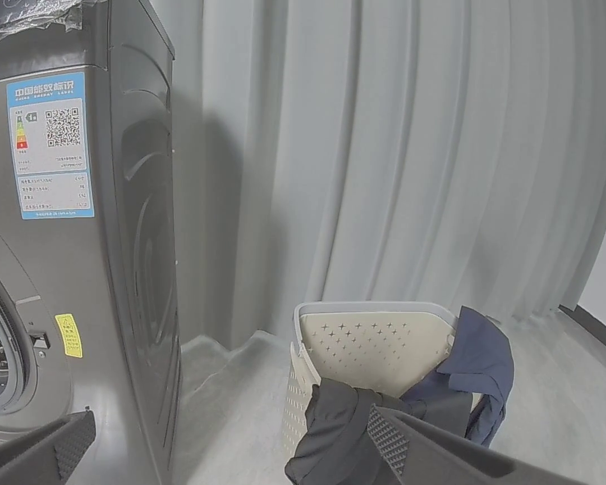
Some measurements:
[request] please estimate depth for the surface at 238,94
In centimeters, please. Number only.
[reply] 64.9
[request] Is the surface at 275,190 less than 100 cm out from the lens? True or false?
[reply] True.
[request] Could you check which is nearer to the camera, the surface at 9,257 or the surface at 158,339?
[reply] surface at 9,257
